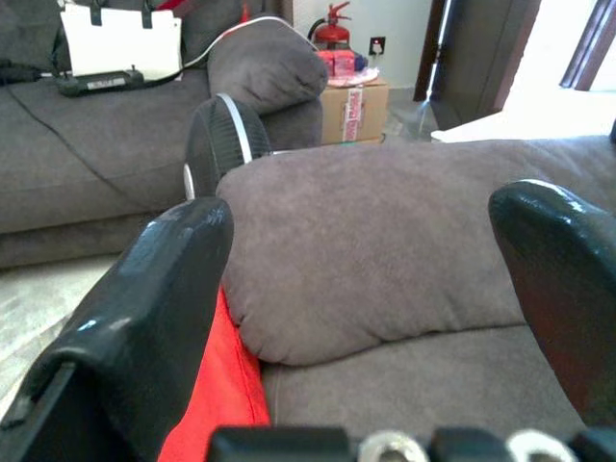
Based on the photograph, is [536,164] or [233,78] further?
[233,78]

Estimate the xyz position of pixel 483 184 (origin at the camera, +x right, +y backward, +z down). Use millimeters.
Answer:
(225, -501, -51)

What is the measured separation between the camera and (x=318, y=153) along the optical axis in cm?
53.0

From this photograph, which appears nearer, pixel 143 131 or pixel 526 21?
pixel 143 131

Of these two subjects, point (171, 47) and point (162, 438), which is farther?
point (171, 47)

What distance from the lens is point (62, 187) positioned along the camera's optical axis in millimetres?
908

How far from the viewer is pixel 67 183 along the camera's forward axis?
0.907 metres

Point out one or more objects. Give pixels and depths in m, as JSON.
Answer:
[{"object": "armrest", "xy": [386, 240], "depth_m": 0.445}]

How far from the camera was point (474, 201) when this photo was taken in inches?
19.00

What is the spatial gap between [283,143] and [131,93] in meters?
0.421

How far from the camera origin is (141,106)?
3.200 feet

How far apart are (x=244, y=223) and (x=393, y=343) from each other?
0.223 m

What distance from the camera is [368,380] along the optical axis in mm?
425

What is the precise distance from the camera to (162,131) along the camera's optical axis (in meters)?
0.933

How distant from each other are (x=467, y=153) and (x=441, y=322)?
0.242 meters

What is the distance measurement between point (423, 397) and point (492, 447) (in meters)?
0.400

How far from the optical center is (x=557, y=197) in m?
0.082

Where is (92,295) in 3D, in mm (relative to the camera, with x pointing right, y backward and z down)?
(-33, -61, 11)
